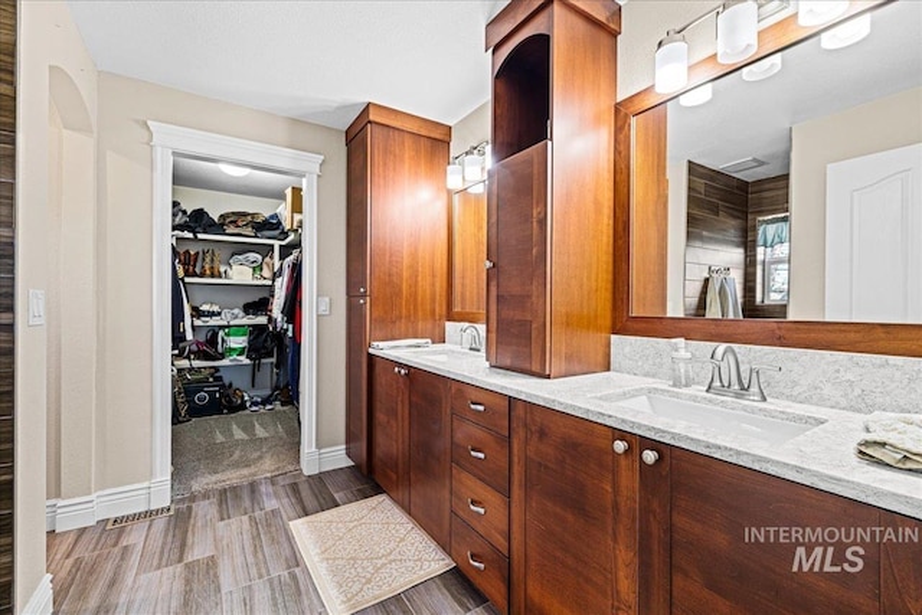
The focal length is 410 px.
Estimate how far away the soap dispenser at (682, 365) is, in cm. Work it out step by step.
Endpoints: (680, 337), (680, 388)
True size ~ 17.4 cm
Size in pixels = 388 - 337 = 51 px
Distance = focal length * true size / size in pixels = 410 * 17.4 / 51 = 139.9 cm
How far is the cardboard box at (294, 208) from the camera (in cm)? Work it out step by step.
Endpoints: (294, 186), (294, 230)
True size ~ 38.1 cm
Size in pixels = 230 - 186 = 44 px
Distance = focal length * true size / size in pixels = 410 * 38.1 / 44 = 355.0 cm
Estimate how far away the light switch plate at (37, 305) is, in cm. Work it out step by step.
Endpoints: (36, 289), (36, 325)
True size ~ 12.5 cm
Size in pixels = 325 - 289 = 36 px
Distance = focal length * true size / size in pixels = 410 * 12.5 / 36 = 142.4 cm
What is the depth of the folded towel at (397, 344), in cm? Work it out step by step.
Endpoints: (370, 345), (432, 342)
True size ~ 39.6 cm
Size in pixels = sqrt((432 - 370)**2 + (345 - 342)**2) = 62 px
Distance = focal length * true size / size in pixels = 410 * 39.6 / 62 = 261.9 cm
